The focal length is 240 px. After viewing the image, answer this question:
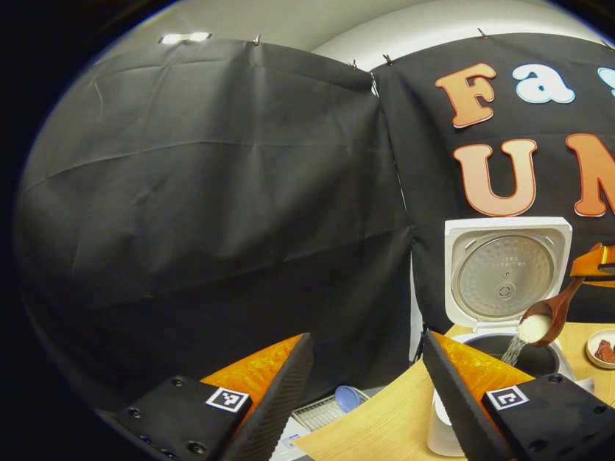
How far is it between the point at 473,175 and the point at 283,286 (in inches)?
30.99

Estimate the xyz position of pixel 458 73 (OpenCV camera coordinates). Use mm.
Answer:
(544, -760, 610)

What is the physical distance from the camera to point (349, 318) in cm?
80.9

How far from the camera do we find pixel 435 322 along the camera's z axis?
3.096 ft

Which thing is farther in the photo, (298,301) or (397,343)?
(397,343)

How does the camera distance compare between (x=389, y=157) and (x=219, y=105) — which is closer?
(x=219, y=105)

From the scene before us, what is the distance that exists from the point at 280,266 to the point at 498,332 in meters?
0.59

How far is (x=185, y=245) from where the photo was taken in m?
0.52

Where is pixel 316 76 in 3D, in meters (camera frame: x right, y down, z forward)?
(-0.014, -0.721, 0.791)

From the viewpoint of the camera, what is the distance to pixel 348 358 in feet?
2.68

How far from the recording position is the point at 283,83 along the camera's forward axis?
2.283 feet

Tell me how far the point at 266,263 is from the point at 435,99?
3.171 feet

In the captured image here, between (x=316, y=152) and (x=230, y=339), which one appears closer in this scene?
(x=230, y=339)

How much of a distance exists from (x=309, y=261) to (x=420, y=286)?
0.62 metres

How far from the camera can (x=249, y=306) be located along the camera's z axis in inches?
24.17

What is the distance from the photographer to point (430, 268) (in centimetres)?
92.8

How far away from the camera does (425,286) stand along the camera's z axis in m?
0.96

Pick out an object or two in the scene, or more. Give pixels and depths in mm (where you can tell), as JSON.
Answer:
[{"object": "wooden spoon", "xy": [549, 317]}, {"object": "pale wooden counter", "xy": [372, 438]}, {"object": "white rice cooker", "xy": [482, 342], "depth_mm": 334}]
